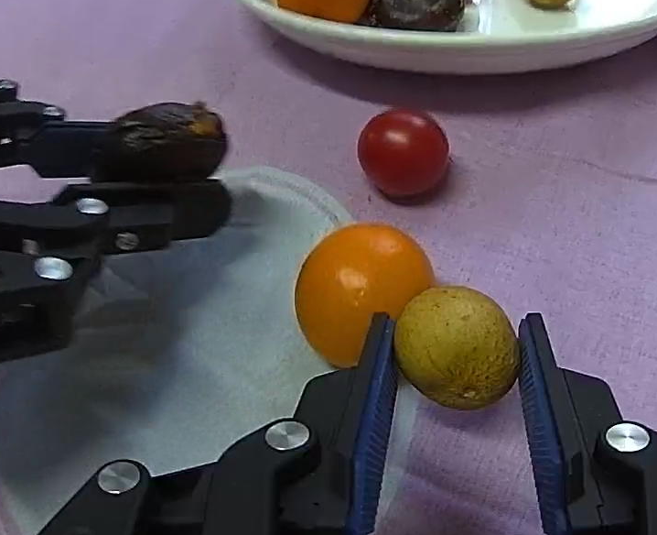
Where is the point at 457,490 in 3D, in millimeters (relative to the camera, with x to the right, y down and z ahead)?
(30, 57, 131)

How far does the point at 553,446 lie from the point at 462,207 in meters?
0.116

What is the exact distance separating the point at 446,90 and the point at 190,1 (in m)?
0.185

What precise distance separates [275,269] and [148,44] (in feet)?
0.592

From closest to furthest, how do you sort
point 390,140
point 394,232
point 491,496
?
point 491,496
point 394,232
point 390,140

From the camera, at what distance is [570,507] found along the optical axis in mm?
66

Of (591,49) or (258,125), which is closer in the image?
(591,49)

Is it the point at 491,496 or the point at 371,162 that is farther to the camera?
the point at 371,162

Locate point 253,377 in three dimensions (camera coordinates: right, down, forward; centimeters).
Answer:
(-2.2, 3.2, 16.2)

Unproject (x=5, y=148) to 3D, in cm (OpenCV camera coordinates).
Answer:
(-10.6, -3.2, 15.7)

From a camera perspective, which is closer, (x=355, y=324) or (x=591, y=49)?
(x=355, y=324)

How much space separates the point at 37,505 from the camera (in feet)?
0.485

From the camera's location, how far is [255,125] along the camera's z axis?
22.6 cm

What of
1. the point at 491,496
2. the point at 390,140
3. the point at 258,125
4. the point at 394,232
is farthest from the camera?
the point at 258,125

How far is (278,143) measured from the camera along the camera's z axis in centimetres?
21.7

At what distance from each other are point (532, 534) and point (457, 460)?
0.027 meters

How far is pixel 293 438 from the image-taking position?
0.082m

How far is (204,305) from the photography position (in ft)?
0.592

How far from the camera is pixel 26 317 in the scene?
0.104 meters

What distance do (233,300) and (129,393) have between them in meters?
0.045

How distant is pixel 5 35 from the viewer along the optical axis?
342 mm

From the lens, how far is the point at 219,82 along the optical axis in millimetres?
249

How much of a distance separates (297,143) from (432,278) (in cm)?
9.4
